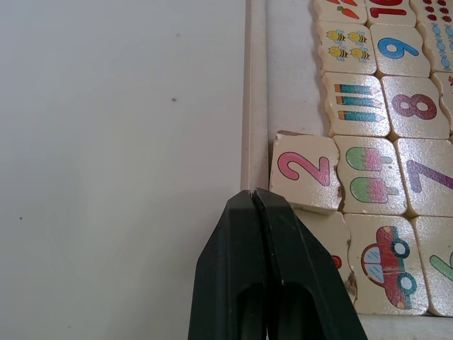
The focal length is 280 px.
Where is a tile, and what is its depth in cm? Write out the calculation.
Position in the image: (383, 255)
Edges: (380, 215), (392, 314)
Span in pixels = √((392 − 380)² + (314 − 215)²) = 100 px
Physical span ≈ 3.4 cm
Distance from the camera = focal length × physical span / span in pixels = 280 × 3.4 / 100 = 9.5 cm
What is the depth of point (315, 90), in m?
0.135
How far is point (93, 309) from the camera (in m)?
0.095
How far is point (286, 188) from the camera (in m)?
0.109
